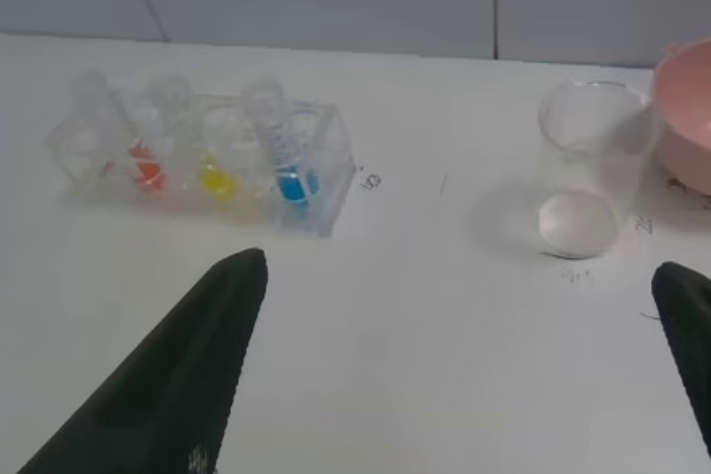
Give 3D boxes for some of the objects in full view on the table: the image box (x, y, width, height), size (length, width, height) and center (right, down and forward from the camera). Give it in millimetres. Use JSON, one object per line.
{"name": "clear glass beaker", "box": [537, 81, 121, 177], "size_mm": [75, 69, 102], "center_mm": [169, -45, 373]}

